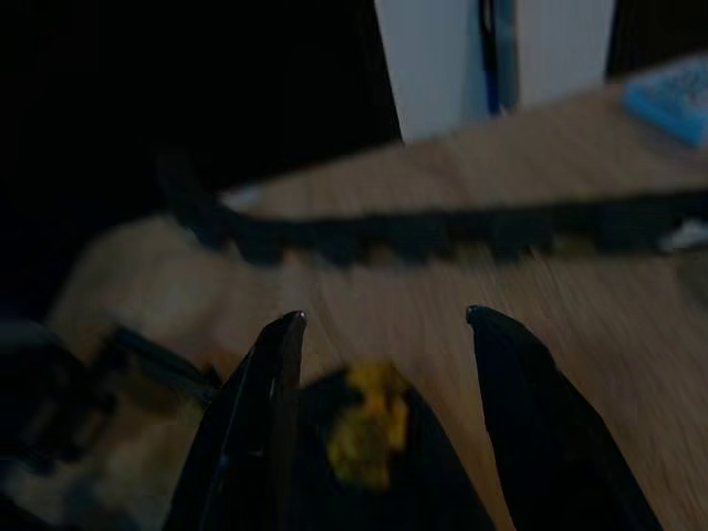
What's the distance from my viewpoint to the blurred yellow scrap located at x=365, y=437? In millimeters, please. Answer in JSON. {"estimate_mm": 182}
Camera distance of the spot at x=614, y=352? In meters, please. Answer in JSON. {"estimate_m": 0.205}
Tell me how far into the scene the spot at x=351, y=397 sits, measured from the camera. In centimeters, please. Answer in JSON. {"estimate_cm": 19.7}
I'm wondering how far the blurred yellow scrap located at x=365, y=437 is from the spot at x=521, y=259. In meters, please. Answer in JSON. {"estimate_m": 0.136}
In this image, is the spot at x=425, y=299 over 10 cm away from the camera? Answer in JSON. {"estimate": true}
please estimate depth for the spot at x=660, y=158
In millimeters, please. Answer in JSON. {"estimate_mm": 297}
